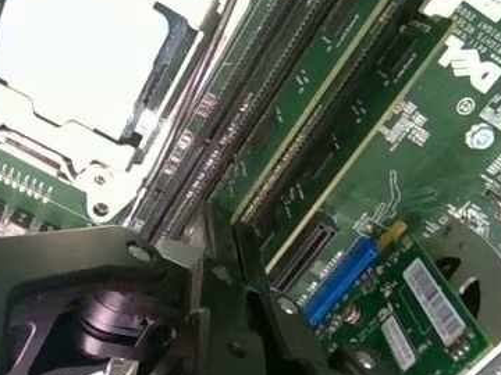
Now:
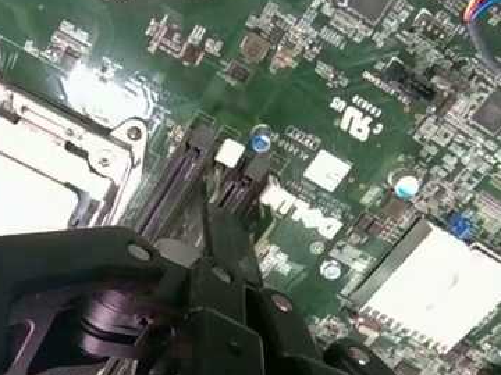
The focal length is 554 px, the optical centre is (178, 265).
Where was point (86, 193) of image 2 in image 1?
[182, 19]
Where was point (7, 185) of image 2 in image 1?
[78, 8]
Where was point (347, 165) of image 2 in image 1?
out of view
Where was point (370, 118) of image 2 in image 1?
out of view
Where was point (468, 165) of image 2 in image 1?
out of view
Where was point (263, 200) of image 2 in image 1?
[427, 10]
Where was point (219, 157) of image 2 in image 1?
out of view
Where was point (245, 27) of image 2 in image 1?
out of view
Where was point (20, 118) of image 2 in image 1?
out of view
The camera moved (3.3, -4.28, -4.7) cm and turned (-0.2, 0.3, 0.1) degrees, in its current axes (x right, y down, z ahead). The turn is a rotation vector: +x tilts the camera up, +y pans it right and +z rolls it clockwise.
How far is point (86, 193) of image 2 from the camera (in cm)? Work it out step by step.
Same point in image 1: (182, 19)
Lens distortion: small
Corrected for the turn = (182, 19) rotated by (0.2, -0.3, -0.1) degrees = (179, 17)
Shift in y = 17 - 193 = -176 px
Pixels from centre = 17 - 265 = -248 px
Depth = (focal length * move down - pixels from centre * move ahead) / shift = (554 * (-4.28) - (-248) * (-4.7)) / (-176) = (-2371.12 - 1165.6) / (-176) = -3536.72 / (-176) = 20.1 cm
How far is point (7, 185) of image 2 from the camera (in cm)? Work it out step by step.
Same point in image 1: (78, 8)
Lens distortion: small
Corrected for the turn = (78, 8) rotated by (0.2, -0.3, -0.1) degrees = (74, 6)
Shift in y = 6 - 185 = -179 px
Pixels from centre = 6 - 265 = -259 px
Depth = (focal length * move down - pixels from centre * move ahead) / shift = (554 * (-4.28) - (-259) * (-4.7)) / (-179) = (-2371.12 - 1217.3) / (-179) = -3588.42 / (-179) = 20.0 cm
